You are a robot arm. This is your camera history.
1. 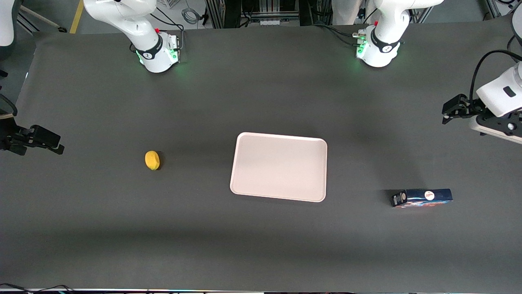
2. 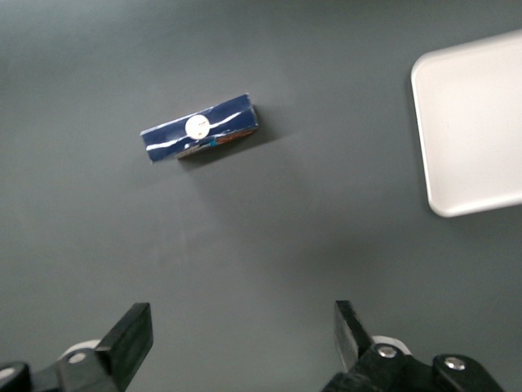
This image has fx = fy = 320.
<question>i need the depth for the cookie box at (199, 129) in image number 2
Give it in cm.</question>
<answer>41.1 centimetres.</answer>
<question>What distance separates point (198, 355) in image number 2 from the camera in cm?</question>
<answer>60.1 centimetres.</answer>
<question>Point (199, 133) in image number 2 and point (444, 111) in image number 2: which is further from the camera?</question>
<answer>Point (444, 111) in image number 2.</answer>
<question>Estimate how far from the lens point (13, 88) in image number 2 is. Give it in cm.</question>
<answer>53.4 centimetres.</answer>
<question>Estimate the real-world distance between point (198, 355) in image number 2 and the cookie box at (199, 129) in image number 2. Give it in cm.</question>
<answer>43.4 centimetres.</answer>
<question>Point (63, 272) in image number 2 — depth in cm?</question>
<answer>58.2 centimetres.</answer>
